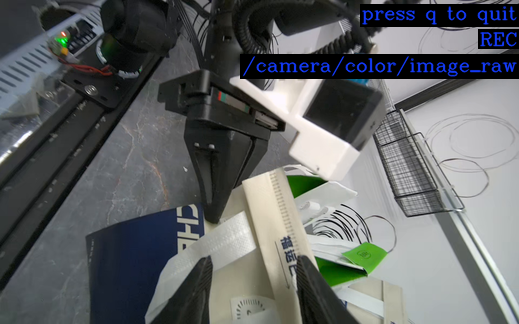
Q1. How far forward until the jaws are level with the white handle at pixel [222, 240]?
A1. Around 0.028 meters.

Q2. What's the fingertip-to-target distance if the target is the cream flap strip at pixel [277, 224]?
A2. Around 0.029 meters.

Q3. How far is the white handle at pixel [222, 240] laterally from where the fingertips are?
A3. Left by 0.024 meters.

